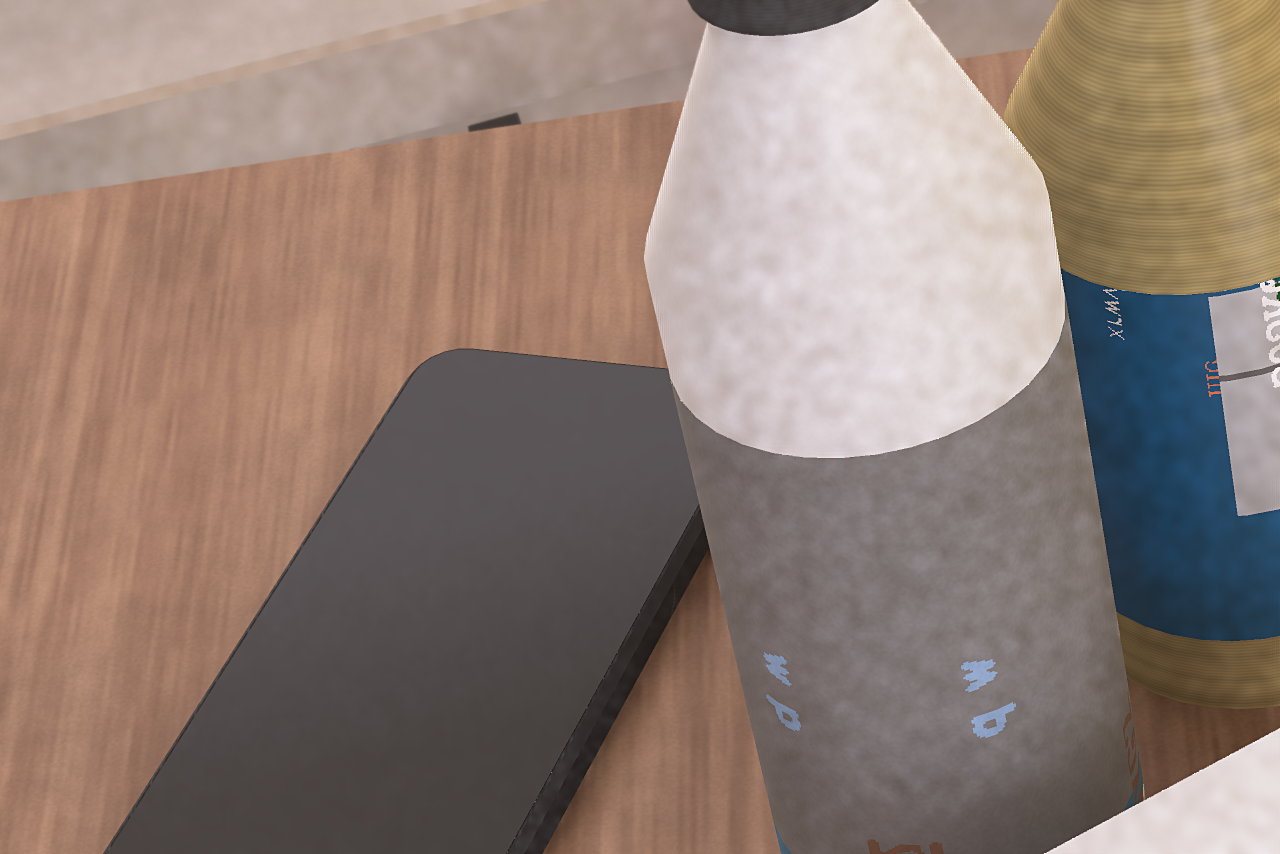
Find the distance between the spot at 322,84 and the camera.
202.4 cm
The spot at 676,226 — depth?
61.1 cm
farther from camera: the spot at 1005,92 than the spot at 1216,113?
yes
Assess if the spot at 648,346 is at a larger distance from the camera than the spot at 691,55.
no
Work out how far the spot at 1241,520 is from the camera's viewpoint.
69.3 cm
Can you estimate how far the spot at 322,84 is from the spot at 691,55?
17.1 cm
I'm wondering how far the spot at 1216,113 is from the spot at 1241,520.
7.3 cm
